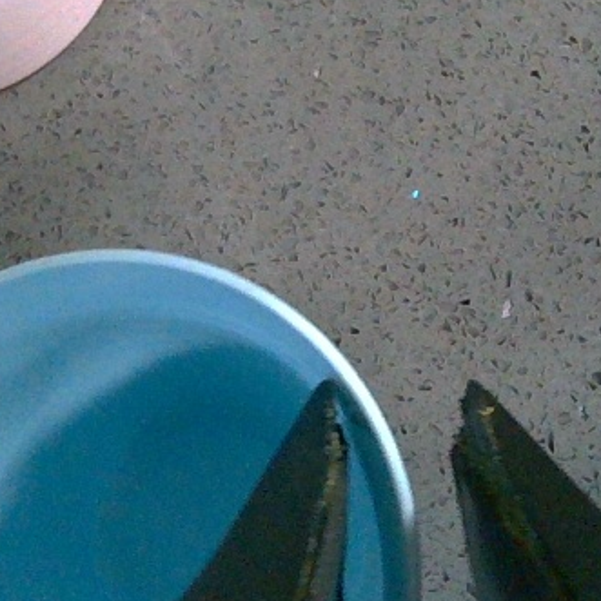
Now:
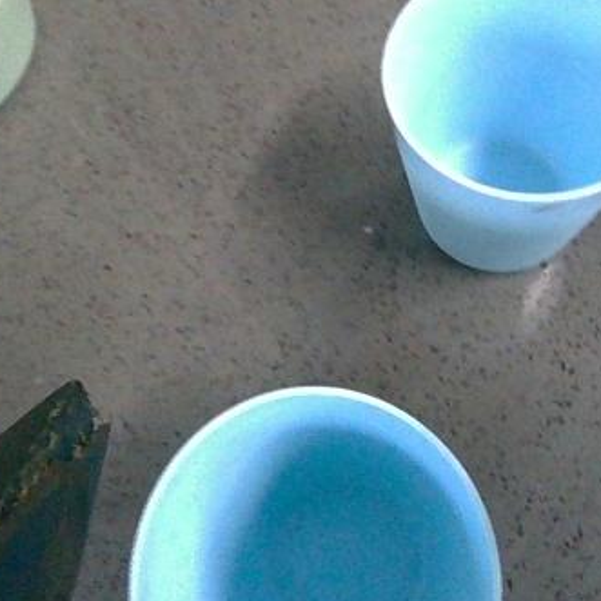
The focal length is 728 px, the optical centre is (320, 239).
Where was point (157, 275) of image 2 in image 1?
[595, 106]
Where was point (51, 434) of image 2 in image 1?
on the gripper
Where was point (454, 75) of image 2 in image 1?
out of view
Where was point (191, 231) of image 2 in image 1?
out of view
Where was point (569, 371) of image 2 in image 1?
out of view
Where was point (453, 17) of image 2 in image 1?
out of view
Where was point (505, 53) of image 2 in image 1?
out of view
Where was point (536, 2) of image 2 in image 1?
out of view
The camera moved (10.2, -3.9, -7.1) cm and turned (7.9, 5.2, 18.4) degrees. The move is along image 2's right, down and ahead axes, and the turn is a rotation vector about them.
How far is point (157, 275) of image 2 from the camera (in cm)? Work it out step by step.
Same point in image 1: (595, 106)
Lens distortion: small
With the camera's turn undone = (595, 106) rotated by (-7.9, -5.2, -18.4) degrees = (480, 143)
Disparity in x = 480 - 157 = 323 px
Pixels from centre = 480 - 320 = 160 px
Depth = (focal length * move right - pixels from centre * move ahead) / disparity = (728 * 10.2 - 160 * (-7.1)) / 323 = (7425.6 - (-1136)) / 323 = 8561.6 / 323 = 26.5 cm
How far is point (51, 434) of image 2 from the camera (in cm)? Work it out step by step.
Same point in image 1: it moves with the camera, so can't triangulate
Depth ≈ 8.5 cm
